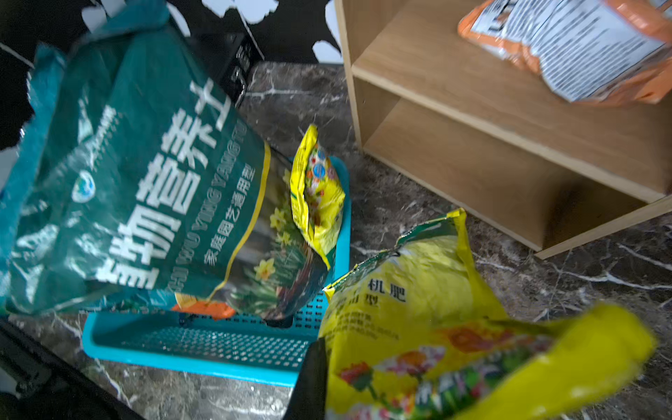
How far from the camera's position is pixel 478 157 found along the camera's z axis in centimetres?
37.5

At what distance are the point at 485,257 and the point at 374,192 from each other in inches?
7.48

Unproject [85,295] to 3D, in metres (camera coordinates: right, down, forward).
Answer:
(-0.174, 0.052, 0.165)

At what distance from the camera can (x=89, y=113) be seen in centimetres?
15.3

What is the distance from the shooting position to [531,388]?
5.0cm

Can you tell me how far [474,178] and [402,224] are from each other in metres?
0.127

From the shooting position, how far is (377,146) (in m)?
0.420

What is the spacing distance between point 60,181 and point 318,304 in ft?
0.988

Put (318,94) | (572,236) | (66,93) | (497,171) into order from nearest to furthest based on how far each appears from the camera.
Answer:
(66,93), (572,236), (497,171), (318,94)

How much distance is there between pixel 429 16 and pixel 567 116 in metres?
0.189

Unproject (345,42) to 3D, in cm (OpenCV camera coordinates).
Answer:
(1.5, -18.5, 26.8)

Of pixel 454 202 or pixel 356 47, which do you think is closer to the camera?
pixel 356 47

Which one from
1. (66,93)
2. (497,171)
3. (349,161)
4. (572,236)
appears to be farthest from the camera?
(349,161)

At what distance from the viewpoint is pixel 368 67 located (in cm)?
27.8

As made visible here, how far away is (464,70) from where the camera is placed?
246mm

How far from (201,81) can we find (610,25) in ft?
1.077

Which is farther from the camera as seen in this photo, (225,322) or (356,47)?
(225,322)

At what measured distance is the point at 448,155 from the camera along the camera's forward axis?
38.7 cm

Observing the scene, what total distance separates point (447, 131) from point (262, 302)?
0.381 meters

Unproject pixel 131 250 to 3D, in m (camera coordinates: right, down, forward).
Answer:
(-0.139, 0.022, 0.162)

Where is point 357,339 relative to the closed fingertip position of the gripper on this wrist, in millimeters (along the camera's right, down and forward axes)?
(8, -12, -17)

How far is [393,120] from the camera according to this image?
433 mm

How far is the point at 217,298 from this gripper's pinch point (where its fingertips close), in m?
0.160

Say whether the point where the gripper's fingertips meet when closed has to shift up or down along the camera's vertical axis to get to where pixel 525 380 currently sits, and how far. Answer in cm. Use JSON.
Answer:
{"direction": "up", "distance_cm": 1.7}

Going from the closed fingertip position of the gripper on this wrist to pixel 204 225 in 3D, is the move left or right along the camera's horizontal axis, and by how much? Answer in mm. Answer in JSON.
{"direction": "left", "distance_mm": 105}

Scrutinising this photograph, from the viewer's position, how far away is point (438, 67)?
10.05 inches
